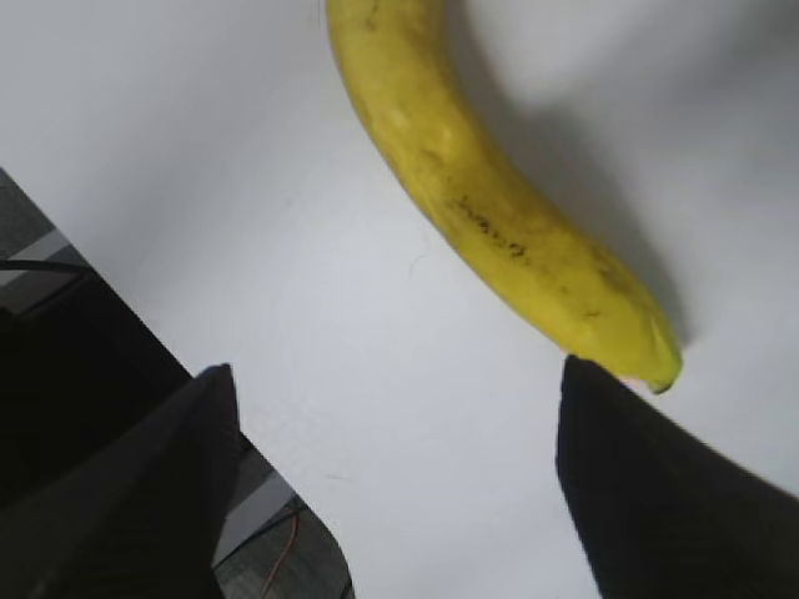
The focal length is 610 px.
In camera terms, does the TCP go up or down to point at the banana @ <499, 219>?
up

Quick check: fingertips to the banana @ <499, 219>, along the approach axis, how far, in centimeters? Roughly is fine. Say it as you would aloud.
eight centimetres

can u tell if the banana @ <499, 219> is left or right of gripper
right

